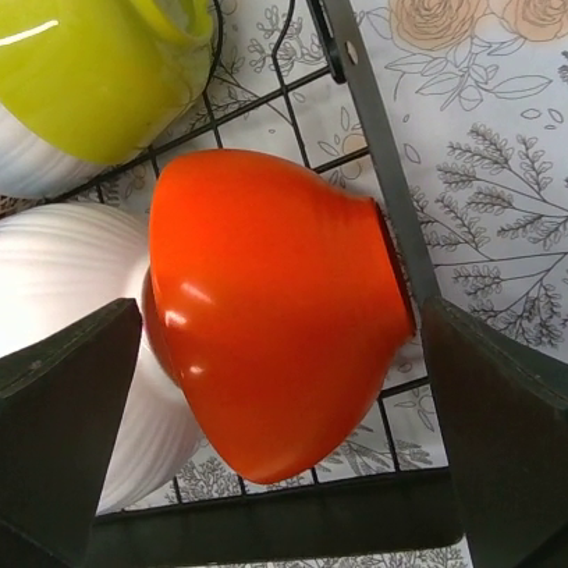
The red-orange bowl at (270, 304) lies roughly 1.0cm from the fingertips.
